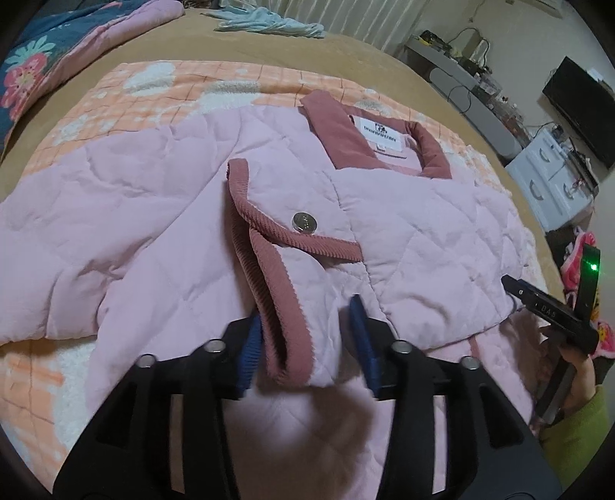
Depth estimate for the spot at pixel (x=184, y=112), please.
236 millimetres.
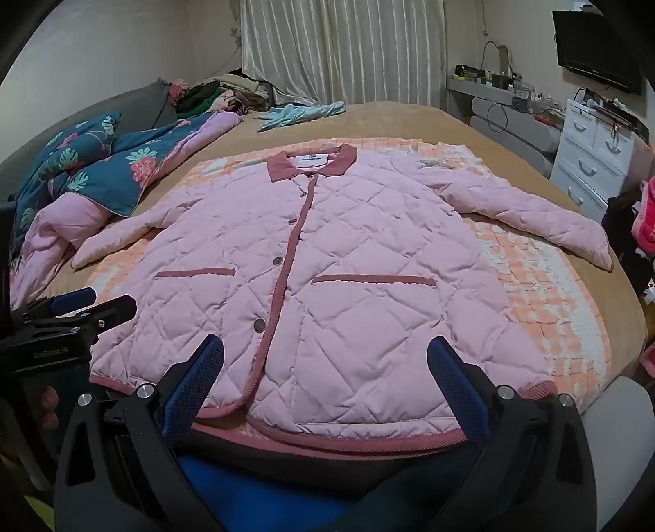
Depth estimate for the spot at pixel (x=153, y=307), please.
280 millimetres.
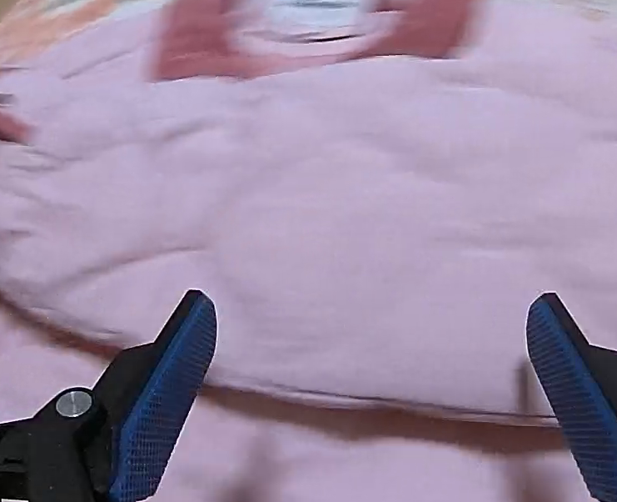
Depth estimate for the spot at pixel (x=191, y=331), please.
105 millimetres.
